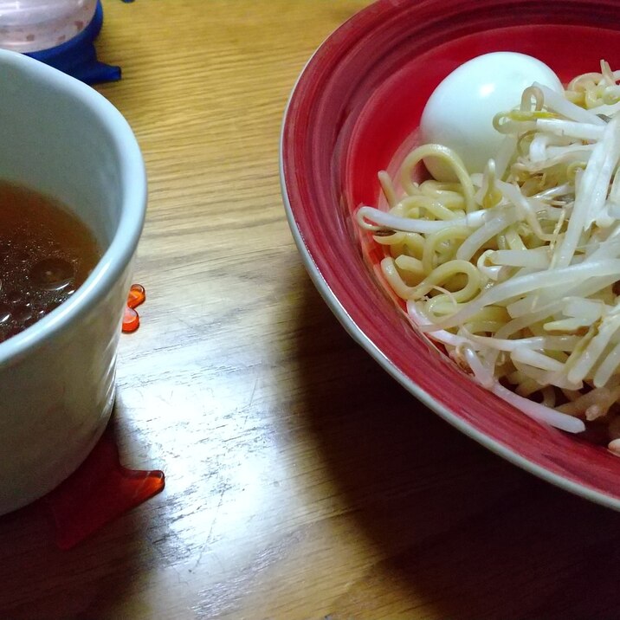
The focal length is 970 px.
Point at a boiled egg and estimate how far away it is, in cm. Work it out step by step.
Position in the image: (479, 106)
Edge pixels: (425, 163), (527, 55)
Size in the image = √((527 − 425)² + (163 − 55)²) = 149 px
Real size ≈ 4.8 cm
Distance = focal length × real size / size in the image = 970 × 4.8 / 149 = 31.2 cm
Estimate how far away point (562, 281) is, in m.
0.272
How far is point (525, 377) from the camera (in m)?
0.273
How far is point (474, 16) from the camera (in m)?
0.337
